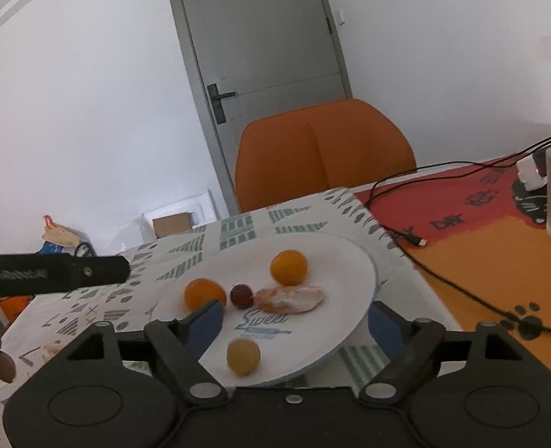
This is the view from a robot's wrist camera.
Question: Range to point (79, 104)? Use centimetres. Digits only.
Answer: 146

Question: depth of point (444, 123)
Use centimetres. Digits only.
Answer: 87

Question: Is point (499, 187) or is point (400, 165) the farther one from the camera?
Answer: point (400, 165)

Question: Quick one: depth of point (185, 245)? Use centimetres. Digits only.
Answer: 48

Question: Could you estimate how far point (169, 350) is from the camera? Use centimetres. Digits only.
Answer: 7

